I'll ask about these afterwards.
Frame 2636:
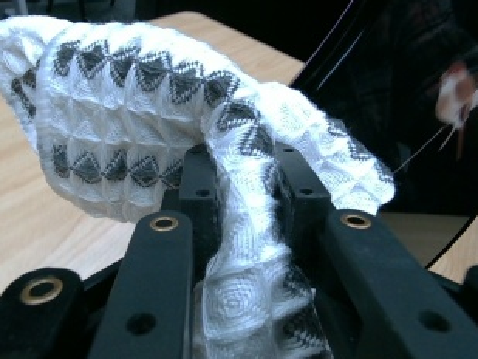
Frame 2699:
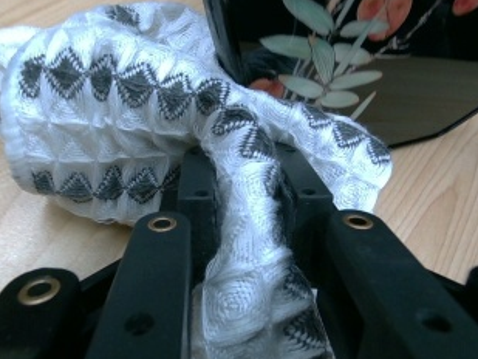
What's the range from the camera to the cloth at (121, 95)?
8.1 centimeters, roughly.
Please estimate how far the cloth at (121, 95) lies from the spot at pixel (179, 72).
approx 1.6 centimeters
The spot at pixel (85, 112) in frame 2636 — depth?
The spot at pixel (85, 112) in frame 2636 sits about 10.1 centimeters away.
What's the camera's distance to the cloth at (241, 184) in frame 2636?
Close to 8.9 centimeters.
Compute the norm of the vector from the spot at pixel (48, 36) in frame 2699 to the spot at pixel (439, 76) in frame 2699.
Looks like 13.5 centimeters.
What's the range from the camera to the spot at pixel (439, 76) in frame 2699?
Depth: 13.3 centimeters.
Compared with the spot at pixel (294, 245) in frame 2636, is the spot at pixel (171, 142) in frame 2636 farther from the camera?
yes
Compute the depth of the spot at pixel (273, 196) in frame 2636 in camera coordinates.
Close to 9.0 centimeters.
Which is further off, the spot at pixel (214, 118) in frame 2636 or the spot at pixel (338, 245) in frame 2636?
I'd go with the spot at pixel (214, 118) in frame 2636.
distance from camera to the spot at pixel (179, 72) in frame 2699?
It's roughly 8.5 centimeters from the lens.
